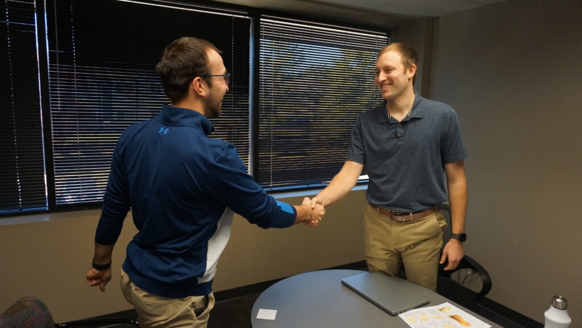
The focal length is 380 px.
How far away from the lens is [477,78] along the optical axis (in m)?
3.11

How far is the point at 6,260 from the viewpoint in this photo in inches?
95.0

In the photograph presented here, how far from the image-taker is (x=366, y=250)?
2.08 meters

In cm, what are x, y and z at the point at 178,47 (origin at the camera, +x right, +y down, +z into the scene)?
(-42, -43, 141)

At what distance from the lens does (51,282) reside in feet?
8.32

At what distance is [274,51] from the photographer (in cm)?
328

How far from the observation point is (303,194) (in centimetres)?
343

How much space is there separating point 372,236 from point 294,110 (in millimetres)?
1711

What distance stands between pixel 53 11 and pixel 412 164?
2.43 meters

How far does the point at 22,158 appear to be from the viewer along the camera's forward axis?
8.20 ft

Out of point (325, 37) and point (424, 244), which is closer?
point (424, 244)

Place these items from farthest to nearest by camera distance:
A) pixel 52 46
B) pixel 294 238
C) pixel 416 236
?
pixel 294 238 > pixel 52 46 > pixel 416 236

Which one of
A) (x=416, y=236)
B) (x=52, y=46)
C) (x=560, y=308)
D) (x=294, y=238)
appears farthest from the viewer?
(x=294, y=238)

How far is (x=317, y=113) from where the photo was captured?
3.56 m

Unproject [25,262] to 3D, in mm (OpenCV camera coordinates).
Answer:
(-1715, 638, 2459)

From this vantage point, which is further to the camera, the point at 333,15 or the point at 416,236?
the point at 333,15

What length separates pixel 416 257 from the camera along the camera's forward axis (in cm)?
192

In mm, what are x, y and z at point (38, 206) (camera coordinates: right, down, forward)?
(-1731, 295, 2611)

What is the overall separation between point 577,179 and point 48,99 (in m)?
3.53

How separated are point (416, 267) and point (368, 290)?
396 millimetres

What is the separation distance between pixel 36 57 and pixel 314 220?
209cm

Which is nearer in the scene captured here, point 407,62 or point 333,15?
point 407,62

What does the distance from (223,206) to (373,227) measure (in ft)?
3.07
